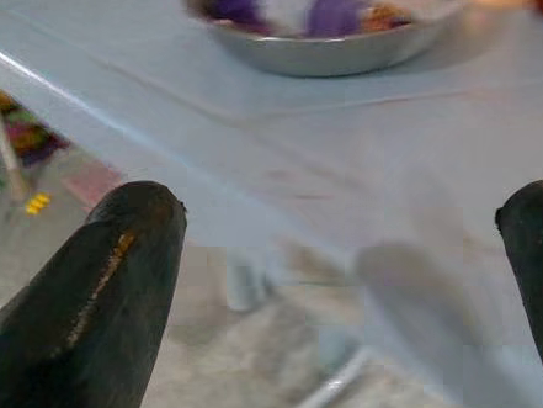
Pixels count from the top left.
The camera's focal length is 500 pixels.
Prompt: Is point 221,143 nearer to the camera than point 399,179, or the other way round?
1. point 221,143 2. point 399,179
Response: 2. point 399,179

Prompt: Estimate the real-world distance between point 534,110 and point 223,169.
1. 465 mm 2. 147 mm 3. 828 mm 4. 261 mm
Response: 2. 147 mm

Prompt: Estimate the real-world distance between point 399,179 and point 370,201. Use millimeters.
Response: 18 mm

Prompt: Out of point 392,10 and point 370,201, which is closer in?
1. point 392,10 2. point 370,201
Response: 2. point 370,201

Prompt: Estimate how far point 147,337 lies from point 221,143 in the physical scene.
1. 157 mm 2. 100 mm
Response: 1. 157 mm

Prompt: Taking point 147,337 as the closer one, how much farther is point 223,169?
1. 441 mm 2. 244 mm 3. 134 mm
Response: 3. 134 mm

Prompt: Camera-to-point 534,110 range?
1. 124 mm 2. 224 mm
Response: 2. 224 mm

